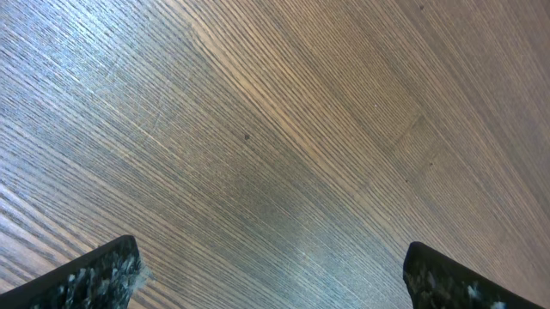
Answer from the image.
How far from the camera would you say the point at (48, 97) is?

roughly 5.6 inches

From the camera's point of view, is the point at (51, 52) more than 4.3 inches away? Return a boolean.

true

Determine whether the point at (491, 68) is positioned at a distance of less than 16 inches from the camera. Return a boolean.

true

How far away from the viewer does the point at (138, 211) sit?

roughly 6.4 inches

